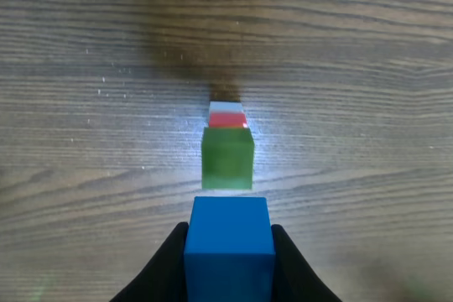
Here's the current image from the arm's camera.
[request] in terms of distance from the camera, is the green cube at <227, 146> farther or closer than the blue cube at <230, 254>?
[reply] farther
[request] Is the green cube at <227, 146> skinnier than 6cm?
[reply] Yes
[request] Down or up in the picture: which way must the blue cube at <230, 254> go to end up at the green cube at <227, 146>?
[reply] up
